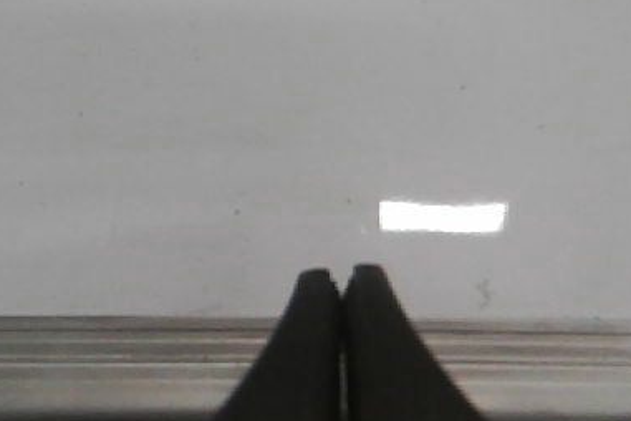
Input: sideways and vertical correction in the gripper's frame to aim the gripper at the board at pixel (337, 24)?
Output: Left 0.1 centimetres, then up 2.8 centimetres.
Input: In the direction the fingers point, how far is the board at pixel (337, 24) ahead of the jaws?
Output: Approx. 6.5 centimetres.
